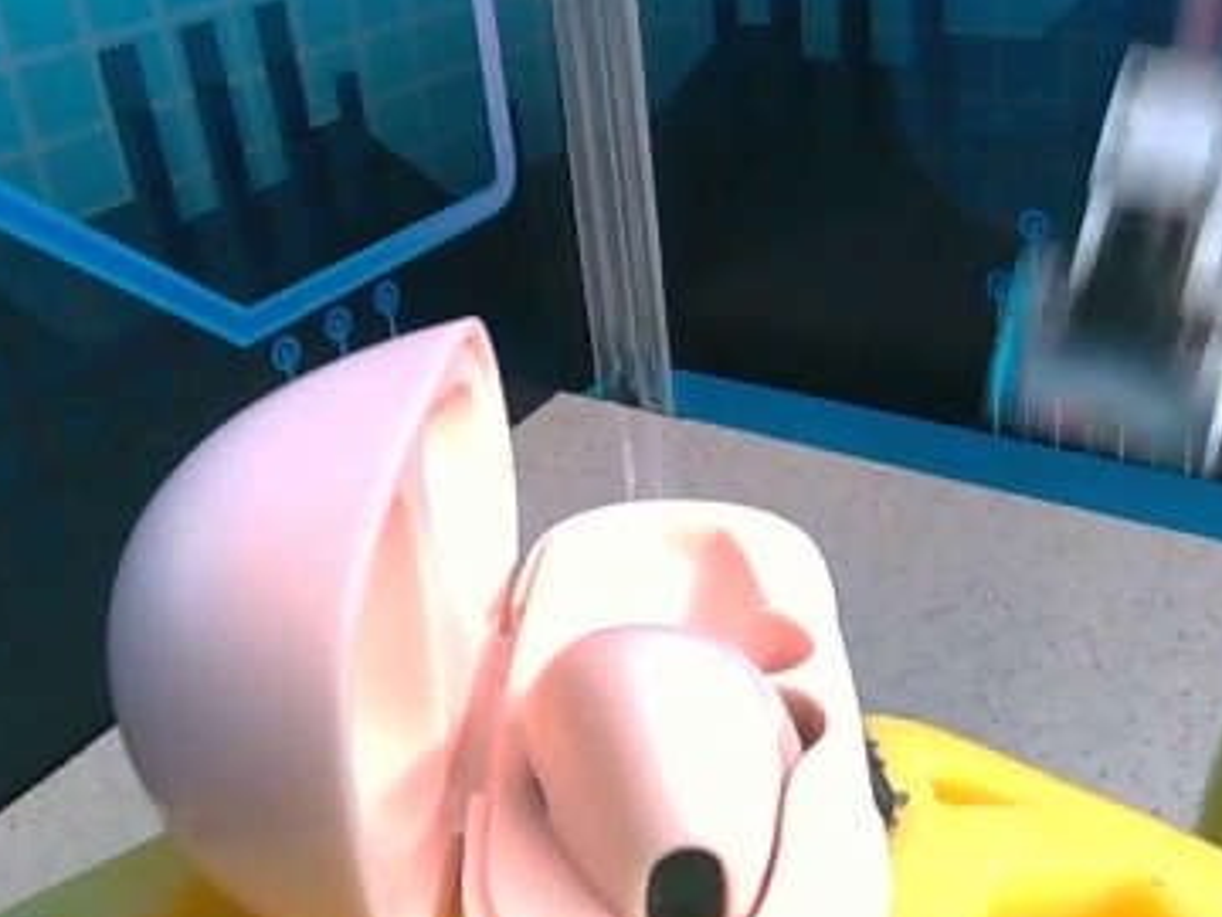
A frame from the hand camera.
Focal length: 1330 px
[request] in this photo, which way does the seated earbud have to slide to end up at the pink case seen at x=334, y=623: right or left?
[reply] left
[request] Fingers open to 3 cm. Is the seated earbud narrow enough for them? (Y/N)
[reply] Y
